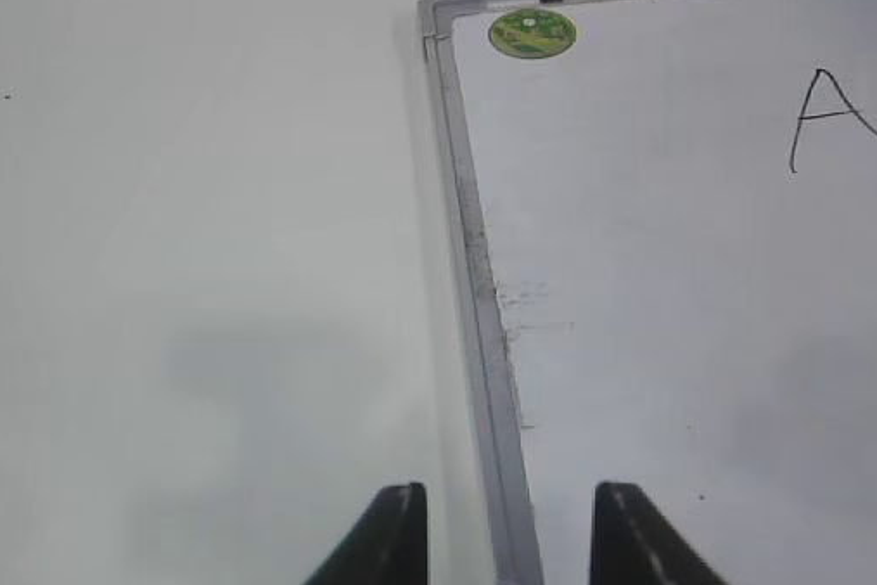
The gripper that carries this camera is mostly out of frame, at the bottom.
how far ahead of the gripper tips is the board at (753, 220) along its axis approx. 331 mm
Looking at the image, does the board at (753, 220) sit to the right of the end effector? yes
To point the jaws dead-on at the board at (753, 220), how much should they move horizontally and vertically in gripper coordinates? 129 mm to the right; 34 mm down
